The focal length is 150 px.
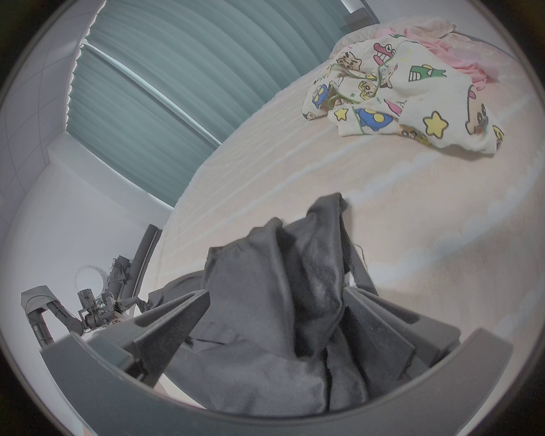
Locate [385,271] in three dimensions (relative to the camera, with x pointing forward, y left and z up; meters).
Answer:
(0.087, -0.082, -0.039)

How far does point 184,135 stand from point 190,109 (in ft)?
1.022

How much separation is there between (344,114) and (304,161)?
9.1cm

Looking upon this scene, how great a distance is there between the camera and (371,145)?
5.69 inches

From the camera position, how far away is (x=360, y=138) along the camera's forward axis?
162 mm

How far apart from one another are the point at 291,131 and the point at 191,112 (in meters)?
1.524

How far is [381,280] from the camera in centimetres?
8.6

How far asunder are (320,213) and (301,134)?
214 mm

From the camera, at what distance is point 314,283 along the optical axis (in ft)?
0.353

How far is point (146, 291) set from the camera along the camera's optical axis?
1.863 ft

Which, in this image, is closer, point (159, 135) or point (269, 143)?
point (269, 143)

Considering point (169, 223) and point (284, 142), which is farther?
point (169, 223)

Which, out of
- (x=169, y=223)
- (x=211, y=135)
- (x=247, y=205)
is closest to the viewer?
(x=247, y=205)

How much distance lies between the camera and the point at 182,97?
105.5 centimetres

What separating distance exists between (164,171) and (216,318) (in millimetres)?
2280

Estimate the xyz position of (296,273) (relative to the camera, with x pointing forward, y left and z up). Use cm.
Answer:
(12.0, -2.1, -4.7)

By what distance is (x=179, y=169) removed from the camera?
175.0 centimetres

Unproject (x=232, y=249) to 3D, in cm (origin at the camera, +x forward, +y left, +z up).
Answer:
(18.7, 5.2, -4.1)

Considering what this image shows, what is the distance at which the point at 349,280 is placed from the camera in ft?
0.330

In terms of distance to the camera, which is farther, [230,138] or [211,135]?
[211,135]

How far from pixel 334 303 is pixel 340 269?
0.025m

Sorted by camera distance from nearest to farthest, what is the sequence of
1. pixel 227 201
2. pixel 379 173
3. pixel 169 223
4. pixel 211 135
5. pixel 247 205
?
1. pixel 379 173
2. pixel 247 205
3. pixel 227 201
4. pixel 169 223
5. pixel 211 135

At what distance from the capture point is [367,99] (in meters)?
0.148
